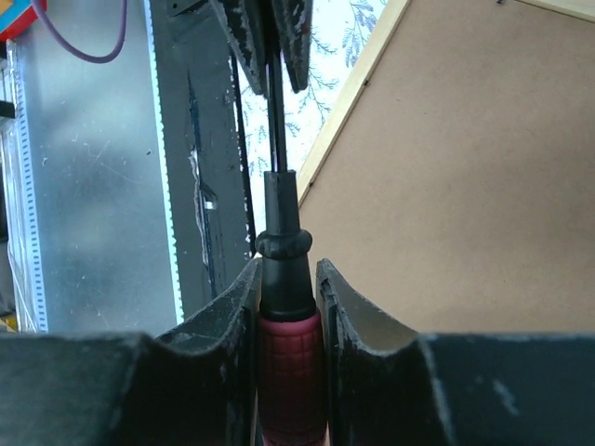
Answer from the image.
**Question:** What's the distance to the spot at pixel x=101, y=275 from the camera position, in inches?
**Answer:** roughly 20.7 inches

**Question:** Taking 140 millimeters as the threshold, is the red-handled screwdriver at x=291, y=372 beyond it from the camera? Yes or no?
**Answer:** no

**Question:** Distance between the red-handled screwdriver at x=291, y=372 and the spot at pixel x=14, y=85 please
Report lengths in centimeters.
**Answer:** roughly 78.0 centimeters

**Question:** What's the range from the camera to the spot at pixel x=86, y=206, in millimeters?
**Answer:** roughly 539 millimeters

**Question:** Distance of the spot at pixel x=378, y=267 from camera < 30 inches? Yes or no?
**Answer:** yes

